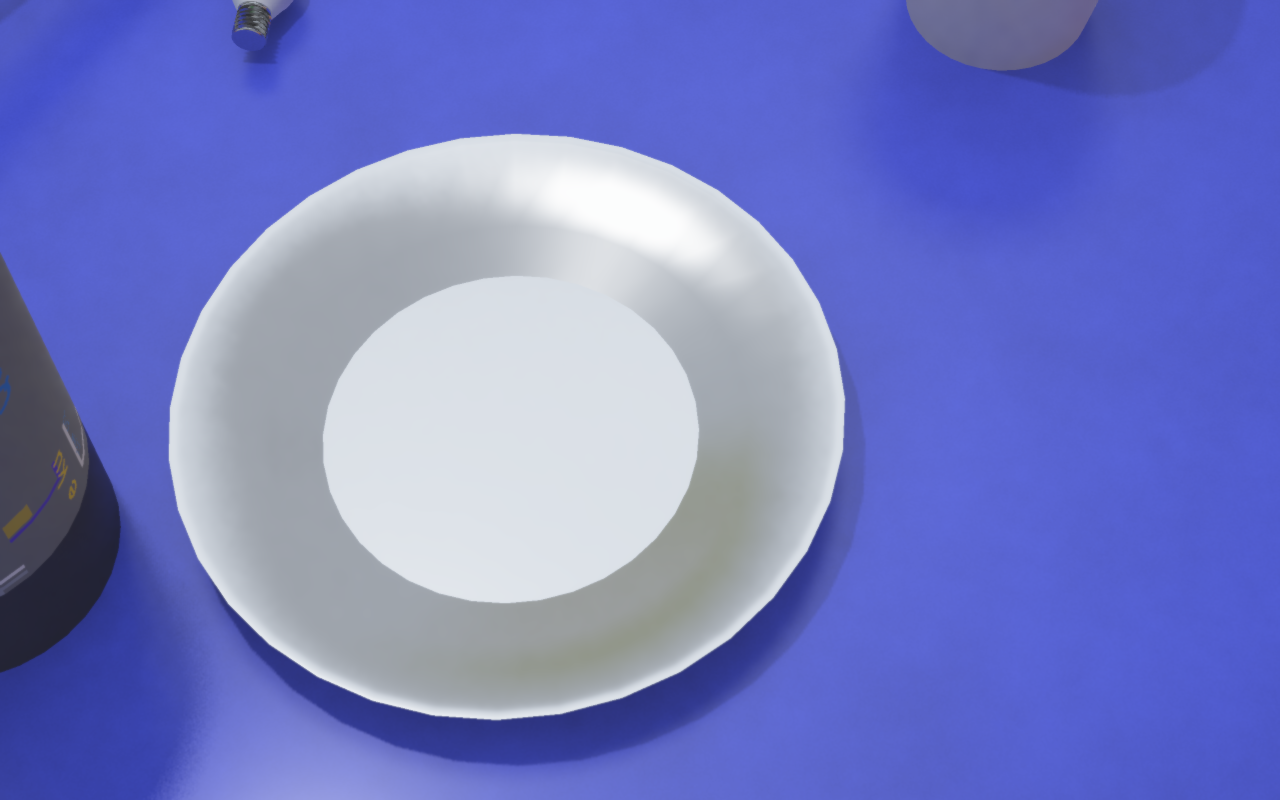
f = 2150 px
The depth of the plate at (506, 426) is 65.2 centimetres.
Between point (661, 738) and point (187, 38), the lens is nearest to point (661, 738).
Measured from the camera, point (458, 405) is 65.6 centimetres away.
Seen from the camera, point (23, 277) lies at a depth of 68.8 centimetres.
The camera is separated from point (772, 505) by 62.3 centimetres.
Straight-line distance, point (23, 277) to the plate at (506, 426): 16.7 centimetres.
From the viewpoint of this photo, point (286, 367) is 65.7 centimetres away.
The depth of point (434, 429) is 65.2 centimetres.
